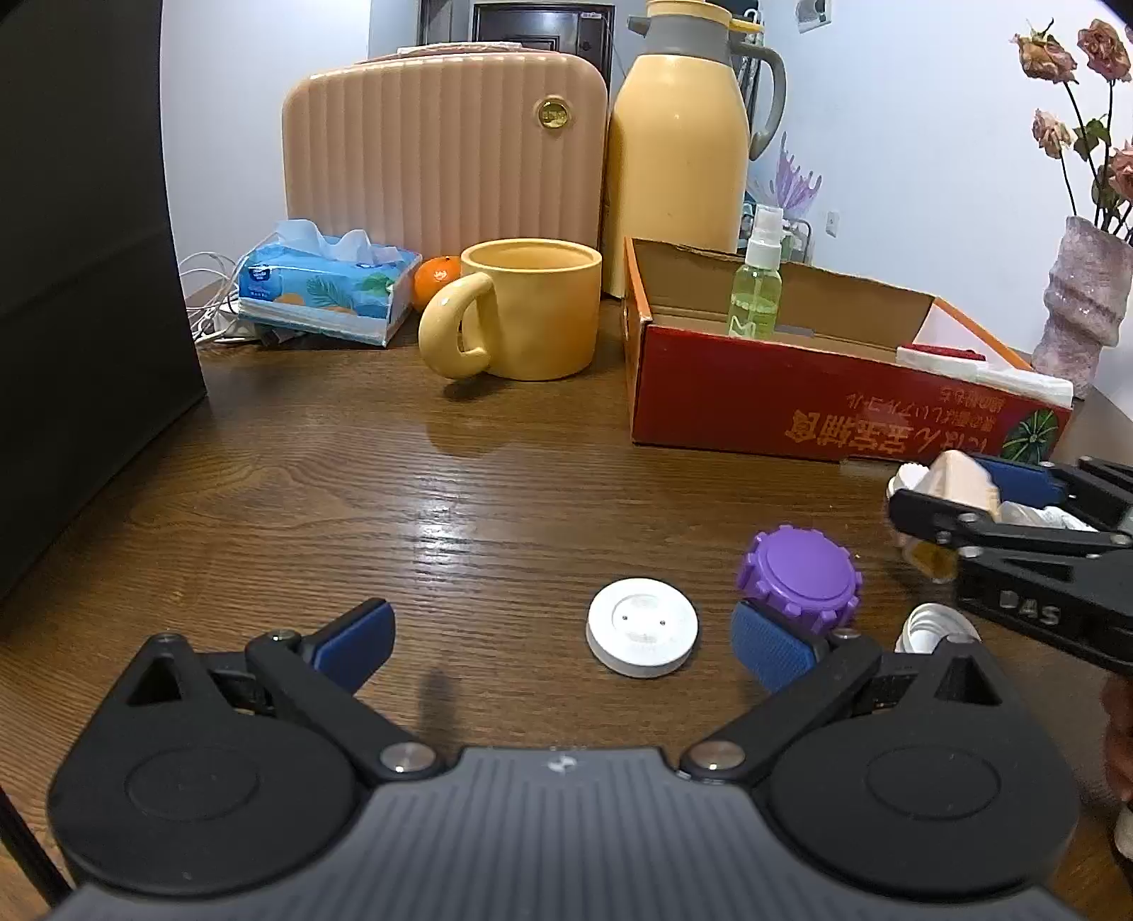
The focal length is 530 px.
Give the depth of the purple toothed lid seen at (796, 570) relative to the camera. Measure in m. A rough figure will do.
0.19 m

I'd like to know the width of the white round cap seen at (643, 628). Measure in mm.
39 mm

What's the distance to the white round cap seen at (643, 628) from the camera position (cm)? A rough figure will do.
18 cm

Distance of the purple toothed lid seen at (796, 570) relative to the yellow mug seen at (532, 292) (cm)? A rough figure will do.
22 cm

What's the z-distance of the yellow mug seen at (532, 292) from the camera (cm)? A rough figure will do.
31 cm

